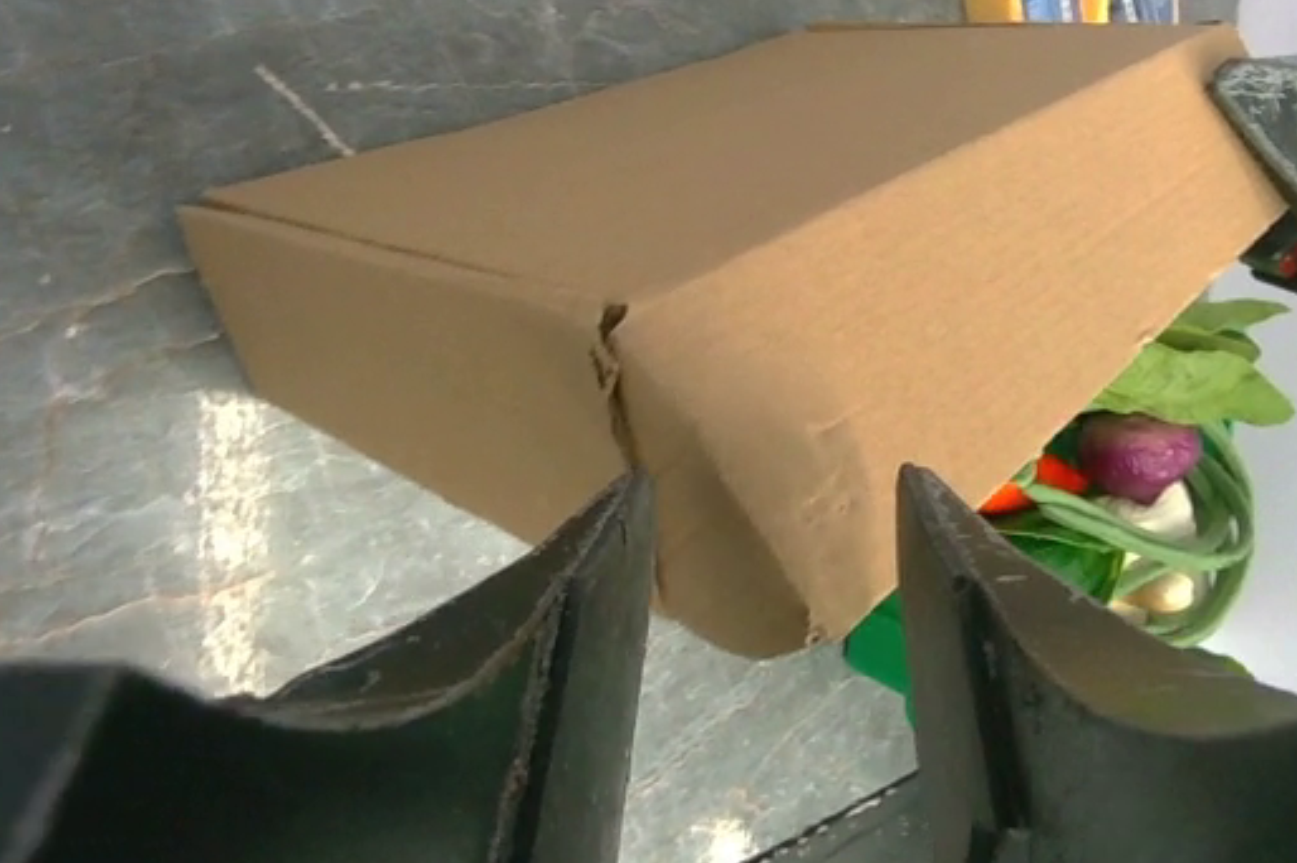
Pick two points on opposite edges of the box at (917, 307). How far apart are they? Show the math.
True size ≈ 26.6 cm
Edges: (369, 456), (1280, 210)
Size in the image = √((1280 - 369)² + (456 - 210)²) = 944 px
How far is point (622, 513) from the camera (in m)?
0.12
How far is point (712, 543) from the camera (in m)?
0.16
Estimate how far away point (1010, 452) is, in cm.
19.5
